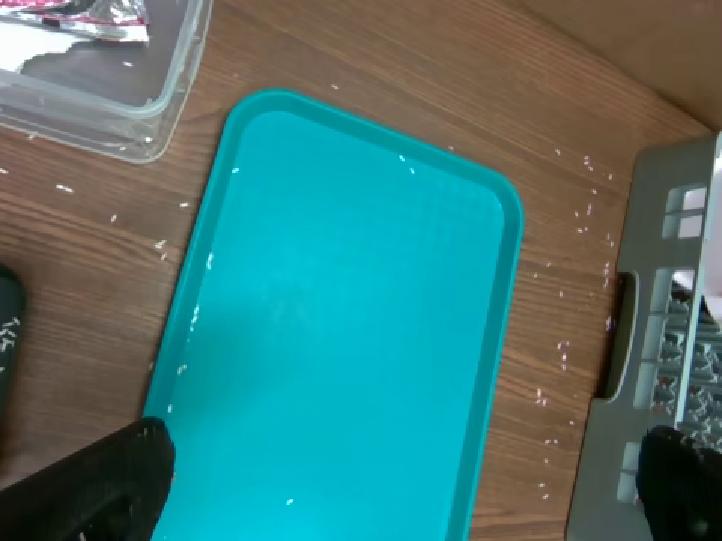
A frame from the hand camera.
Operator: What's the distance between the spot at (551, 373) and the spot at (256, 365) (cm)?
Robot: 31.5 cm
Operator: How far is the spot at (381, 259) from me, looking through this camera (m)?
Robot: 0.456 m
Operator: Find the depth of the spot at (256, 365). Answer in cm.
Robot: 41.5 cm
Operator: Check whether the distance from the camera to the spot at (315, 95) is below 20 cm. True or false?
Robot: false
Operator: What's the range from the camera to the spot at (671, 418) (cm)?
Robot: 44.9 cm
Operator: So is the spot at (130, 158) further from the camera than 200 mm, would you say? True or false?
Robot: true
